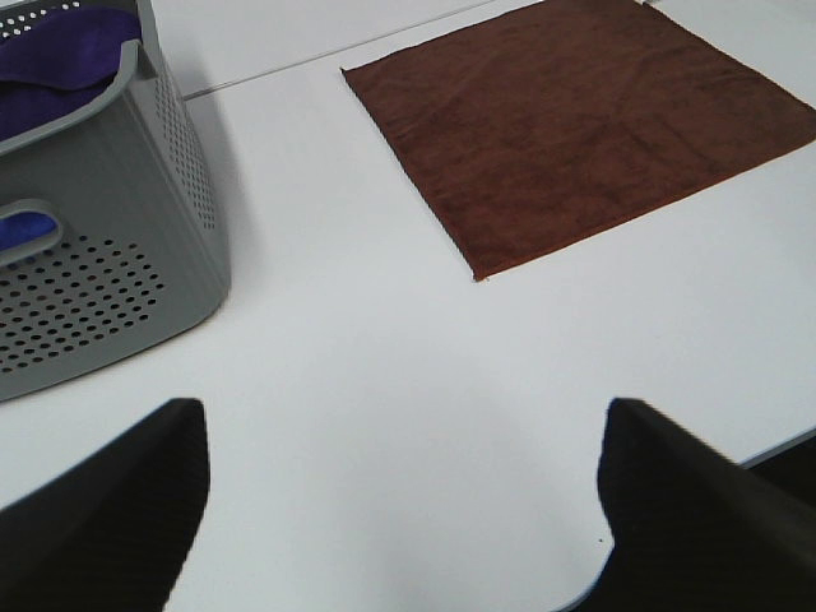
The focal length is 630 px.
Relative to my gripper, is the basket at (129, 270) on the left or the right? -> left
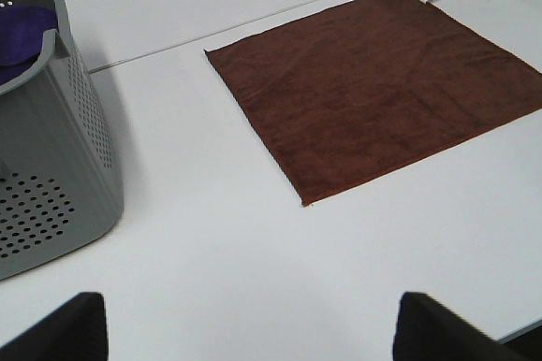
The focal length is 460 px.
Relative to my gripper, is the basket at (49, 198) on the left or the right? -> left
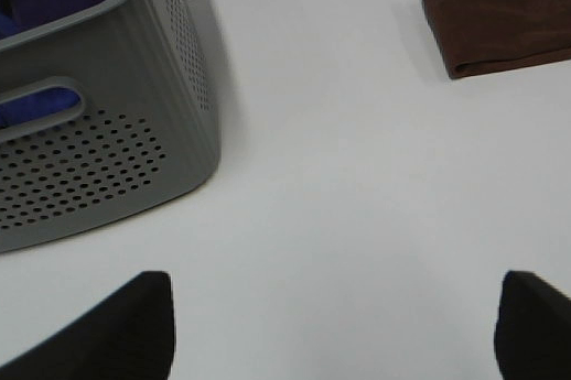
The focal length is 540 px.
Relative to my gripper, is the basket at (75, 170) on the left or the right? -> left
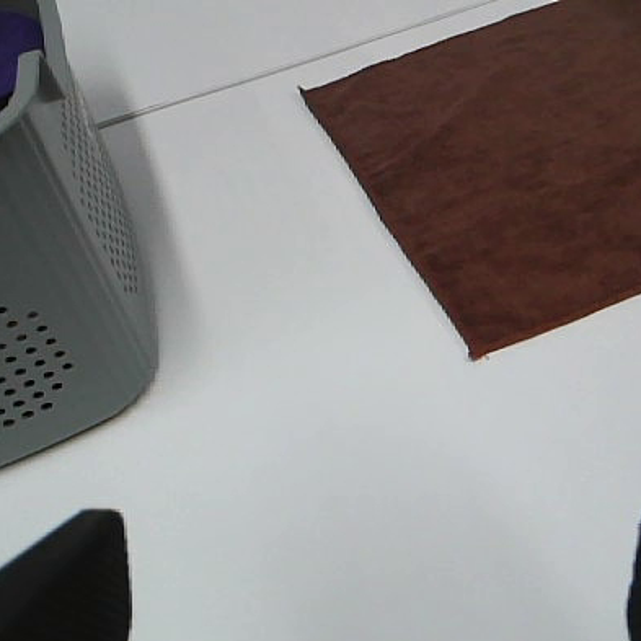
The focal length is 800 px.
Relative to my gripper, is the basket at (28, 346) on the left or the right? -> left
